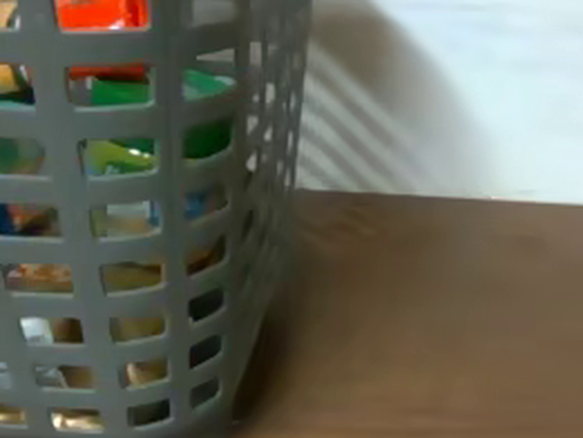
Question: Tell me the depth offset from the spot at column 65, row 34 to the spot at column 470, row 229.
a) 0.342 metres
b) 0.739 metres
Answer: a

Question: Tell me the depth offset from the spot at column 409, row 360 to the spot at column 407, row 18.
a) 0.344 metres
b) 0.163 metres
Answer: b

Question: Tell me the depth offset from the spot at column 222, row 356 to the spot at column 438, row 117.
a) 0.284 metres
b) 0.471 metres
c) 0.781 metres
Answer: a

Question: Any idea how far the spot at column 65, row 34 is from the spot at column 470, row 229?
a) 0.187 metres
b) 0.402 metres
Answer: b

